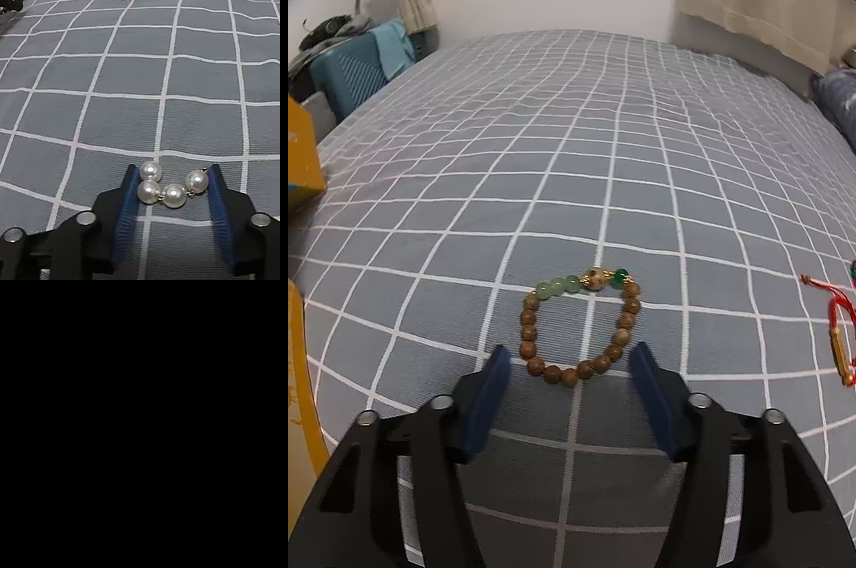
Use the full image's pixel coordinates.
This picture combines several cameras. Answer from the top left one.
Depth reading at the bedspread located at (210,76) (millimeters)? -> 154
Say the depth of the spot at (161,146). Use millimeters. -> 134
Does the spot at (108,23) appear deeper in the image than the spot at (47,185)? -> yes
